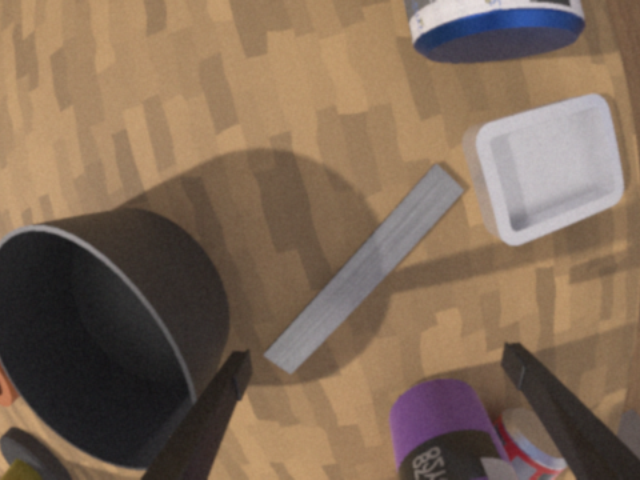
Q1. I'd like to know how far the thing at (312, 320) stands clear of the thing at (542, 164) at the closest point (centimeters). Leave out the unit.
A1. 0.6

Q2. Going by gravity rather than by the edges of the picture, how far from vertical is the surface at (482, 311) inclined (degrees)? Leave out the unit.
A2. 90

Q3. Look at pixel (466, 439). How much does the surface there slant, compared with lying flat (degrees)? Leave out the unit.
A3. 90

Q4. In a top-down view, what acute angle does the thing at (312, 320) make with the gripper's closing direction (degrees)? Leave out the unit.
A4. 48

